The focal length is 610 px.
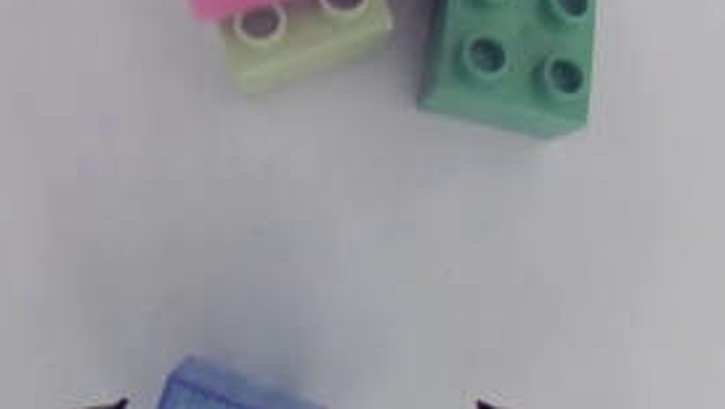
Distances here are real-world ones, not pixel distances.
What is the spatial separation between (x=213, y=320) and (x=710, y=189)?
0.408 feet

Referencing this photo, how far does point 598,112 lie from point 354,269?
0.068 m

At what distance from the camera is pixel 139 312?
122 mm

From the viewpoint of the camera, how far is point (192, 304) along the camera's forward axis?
123 millimetres

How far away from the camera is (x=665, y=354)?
0.133 m

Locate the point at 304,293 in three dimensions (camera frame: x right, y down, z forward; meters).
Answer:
(-0.012, 0.019, 0.125)

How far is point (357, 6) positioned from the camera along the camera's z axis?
106 mm

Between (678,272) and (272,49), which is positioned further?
(678,272)

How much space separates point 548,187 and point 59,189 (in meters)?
0.108

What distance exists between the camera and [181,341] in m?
0.122

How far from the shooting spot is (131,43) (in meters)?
0.124

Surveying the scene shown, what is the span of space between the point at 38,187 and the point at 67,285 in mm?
23

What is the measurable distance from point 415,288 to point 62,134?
85 millimetres

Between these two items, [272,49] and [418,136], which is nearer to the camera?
[272,49]

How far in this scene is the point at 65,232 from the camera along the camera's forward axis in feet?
0.396

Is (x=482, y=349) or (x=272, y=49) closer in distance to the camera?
(x=272, y=49)

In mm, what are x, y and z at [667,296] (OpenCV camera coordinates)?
(75, 21, 134)

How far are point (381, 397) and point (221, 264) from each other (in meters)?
0.045

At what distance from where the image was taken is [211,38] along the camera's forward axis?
126 millimetres

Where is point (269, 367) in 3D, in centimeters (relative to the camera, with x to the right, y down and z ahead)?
(-2.0, 3.5, 12.4)

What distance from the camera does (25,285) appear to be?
11.9cm
